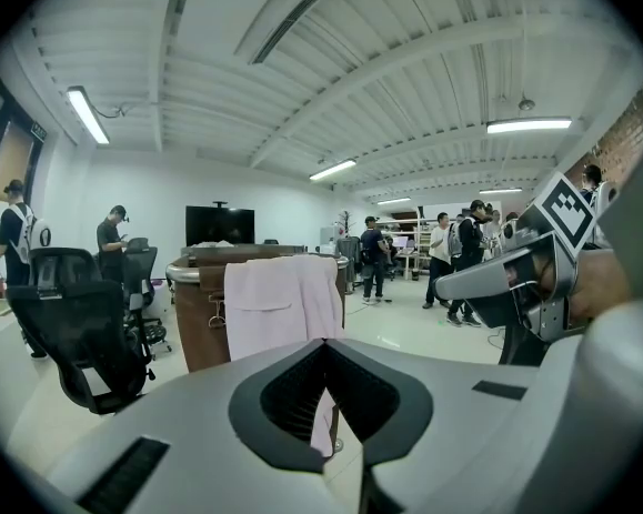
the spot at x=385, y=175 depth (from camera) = 4.12 m
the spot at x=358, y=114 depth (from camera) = 1.90 m
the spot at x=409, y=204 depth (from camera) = 4.93 m
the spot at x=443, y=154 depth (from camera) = 2.64 m
